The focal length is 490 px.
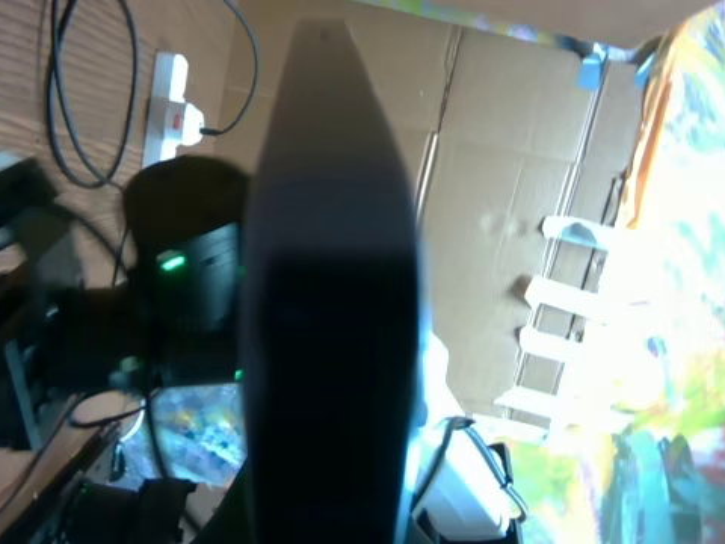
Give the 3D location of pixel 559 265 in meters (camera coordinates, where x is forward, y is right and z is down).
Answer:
(1.088, 0.419, -0.014)

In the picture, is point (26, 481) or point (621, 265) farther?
point (621, 265)

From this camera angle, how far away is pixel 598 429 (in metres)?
1.183

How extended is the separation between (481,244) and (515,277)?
0.352ft

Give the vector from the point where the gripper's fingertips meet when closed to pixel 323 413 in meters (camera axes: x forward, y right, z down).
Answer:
(-0.046, 0.005, -0.020)

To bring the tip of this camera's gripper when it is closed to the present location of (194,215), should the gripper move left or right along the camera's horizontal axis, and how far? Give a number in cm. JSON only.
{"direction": "left", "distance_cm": 5.7}

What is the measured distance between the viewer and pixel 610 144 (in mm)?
1042

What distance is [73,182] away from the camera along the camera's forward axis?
0.424 m

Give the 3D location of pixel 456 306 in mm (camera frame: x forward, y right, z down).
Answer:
(1088, 202, 74)

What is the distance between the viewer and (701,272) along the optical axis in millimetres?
1130

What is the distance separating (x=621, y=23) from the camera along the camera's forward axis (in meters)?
0.901

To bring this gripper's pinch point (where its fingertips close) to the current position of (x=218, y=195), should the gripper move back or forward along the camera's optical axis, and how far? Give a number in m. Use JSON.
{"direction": "forward", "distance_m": 0.103}

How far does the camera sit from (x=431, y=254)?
3.485ft

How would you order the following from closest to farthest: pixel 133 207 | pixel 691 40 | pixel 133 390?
1. pixel 133 207
2. pixel 133 390
3. pixel 691 40

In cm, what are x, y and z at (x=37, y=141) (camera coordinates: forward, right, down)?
(35.8, -25.2, -10.1)

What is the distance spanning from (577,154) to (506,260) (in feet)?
0.839

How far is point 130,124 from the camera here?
1.713 feet

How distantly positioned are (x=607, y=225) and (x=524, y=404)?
0.431 metres

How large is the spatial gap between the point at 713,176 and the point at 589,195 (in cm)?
26.6

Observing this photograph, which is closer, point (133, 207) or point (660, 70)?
point (133, 207)

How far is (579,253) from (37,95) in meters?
1.024

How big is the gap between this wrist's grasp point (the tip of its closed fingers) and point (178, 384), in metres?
0.171

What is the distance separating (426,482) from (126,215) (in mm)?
265

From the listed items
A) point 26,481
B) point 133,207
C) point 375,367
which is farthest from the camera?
point 26,481

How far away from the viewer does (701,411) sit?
3.969 feet

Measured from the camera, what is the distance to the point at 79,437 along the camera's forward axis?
0.554 metres

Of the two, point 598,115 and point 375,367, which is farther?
point 598,115
